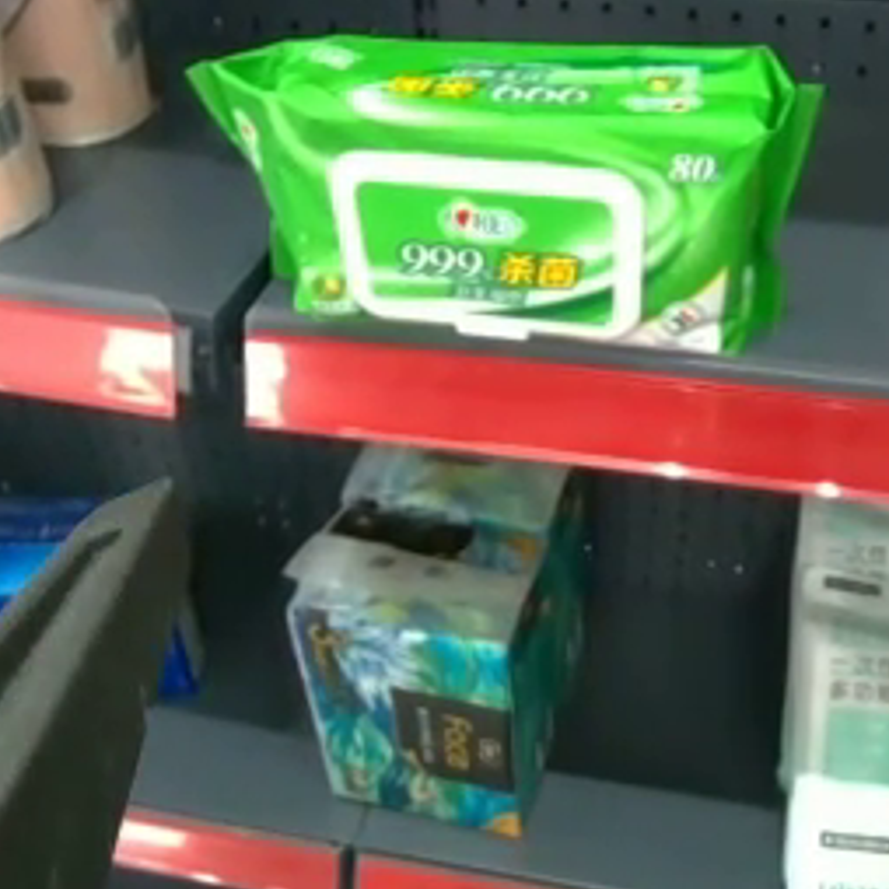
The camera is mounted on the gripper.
[request] Measured side to side, is the green wipes pack larger than 0.082 m?
[reply] yes
[request] Give the depth of the green wipes pack relative to the camera. Report lengths in metres. Leave out the unit.
[reply] 0.402
[request] Measure the green wipes pack for me, longest side. Report lengths in metres. Leave out the unit.
[reply] 0.194
